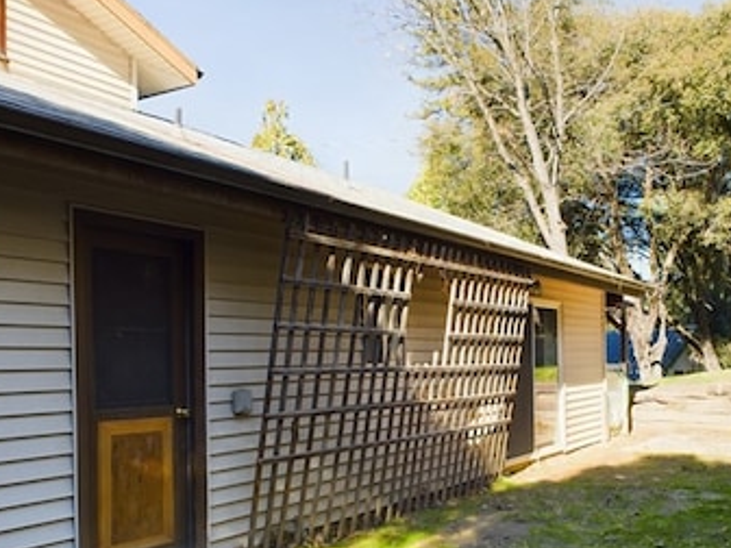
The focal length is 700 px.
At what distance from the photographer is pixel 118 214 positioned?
4.64 m

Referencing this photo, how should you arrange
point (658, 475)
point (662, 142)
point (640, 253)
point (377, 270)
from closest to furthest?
point (377, 270)
point (658, 475)
point (662, 142)
point (640, 253)

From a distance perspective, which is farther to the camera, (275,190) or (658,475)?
(658,475)

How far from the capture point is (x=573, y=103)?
15.8 metres

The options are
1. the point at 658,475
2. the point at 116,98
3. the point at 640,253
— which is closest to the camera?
the point at 658,475

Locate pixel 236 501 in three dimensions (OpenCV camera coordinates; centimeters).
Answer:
(-89, 162, 506)

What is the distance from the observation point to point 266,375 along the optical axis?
5288 mm

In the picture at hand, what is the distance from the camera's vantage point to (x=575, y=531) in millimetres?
5355

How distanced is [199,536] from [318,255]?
6.84 ft

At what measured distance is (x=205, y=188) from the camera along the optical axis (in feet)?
14.7

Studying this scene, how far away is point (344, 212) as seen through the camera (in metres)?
5.23

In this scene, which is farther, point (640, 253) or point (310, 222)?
point (640, 253)

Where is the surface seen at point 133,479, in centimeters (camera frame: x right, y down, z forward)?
(-142, 131, 461)

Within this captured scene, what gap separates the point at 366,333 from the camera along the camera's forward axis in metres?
5.54

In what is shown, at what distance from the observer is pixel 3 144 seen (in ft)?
11.9

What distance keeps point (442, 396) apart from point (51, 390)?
3303mm

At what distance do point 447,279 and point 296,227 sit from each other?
6.36ft

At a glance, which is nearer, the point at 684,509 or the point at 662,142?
the point at 684,509

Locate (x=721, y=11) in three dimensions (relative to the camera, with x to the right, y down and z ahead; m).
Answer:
(8.17, -6.04, 15.49)

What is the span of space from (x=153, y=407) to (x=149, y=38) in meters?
5.60

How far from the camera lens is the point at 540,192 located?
16.8 meters

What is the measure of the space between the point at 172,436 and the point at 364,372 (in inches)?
57.3

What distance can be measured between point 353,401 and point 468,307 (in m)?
1.75
